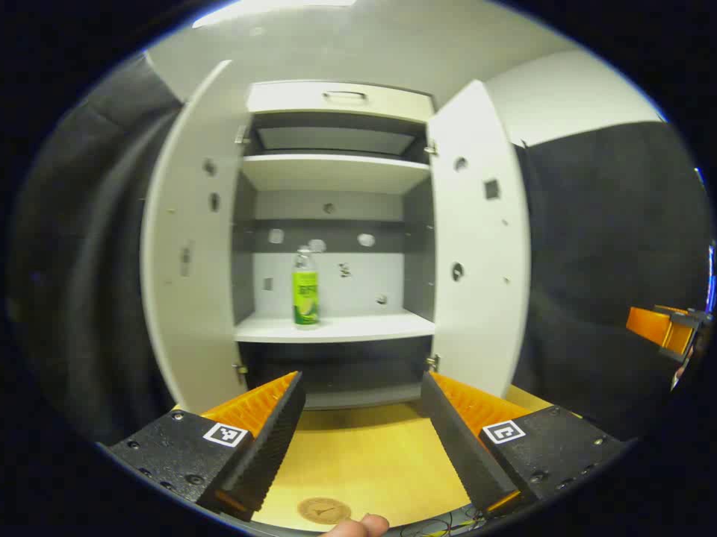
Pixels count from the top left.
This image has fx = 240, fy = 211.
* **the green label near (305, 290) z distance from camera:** 0.519 m
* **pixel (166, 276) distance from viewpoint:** 0.214 m
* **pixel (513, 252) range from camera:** 0.294 m
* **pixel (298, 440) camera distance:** 0.436 m
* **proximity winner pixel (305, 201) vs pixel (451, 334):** Pixel (451, 334)
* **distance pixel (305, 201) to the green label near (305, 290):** 0.360 m
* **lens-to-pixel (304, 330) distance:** 0.525 m
